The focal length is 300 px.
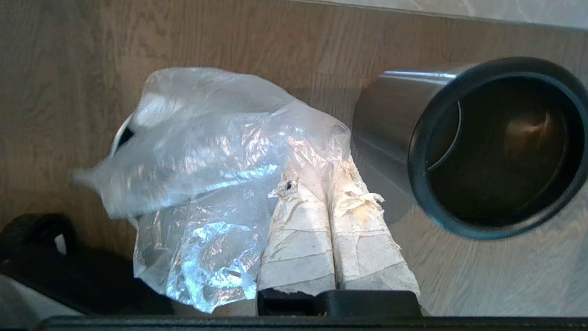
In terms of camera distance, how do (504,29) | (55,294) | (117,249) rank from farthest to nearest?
(117,249) → (504,29) → (55,294)

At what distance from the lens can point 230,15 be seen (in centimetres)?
57.4

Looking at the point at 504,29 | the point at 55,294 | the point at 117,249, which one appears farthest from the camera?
the point at 117,249

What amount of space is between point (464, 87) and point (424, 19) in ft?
1.15

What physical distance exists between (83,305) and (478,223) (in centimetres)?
58.1

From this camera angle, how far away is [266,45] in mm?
587

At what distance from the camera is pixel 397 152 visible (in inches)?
14.69

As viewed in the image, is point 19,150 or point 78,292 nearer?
point 78,292

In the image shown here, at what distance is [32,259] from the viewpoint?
0.47 meters

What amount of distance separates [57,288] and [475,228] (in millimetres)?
598

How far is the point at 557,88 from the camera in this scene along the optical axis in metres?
0.31

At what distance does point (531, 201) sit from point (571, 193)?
0.04 meters

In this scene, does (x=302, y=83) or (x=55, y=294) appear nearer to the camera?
(x=55, y=294)

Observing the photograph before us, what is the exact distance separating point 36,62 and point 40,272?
414mm

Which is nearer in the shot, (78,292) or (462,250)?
(78,292)

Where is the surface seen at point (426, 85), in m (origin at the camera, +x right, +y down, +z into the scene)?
(0.159, -0.100, 0.357)

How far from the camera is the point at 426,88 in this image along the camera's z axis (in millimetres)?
350

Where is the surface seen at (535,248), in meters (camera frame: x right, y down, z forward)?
(0.595, 0.196, 0.724)

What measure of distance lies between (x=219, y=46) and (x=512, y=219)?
0.56m

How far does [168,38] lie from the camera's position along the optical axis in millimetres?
583

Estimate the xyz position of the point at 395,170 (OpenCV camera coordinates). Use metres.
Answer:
(0.134, 0.003, 0.393)

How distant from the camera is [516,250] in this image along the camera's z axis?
0.72 meters

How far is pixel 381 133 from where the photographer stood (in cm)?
44.0
